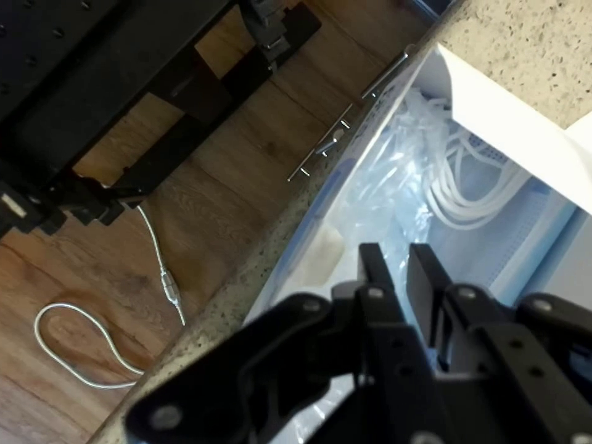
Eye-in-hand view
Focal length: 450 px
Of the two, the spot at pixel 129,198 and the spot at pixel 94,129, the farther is the spot at pixel 129,198.
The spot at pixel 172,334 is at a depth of 43.8 in.
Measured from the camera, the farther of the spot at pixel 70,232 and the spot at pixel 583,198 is the spot at pixel 70,232.
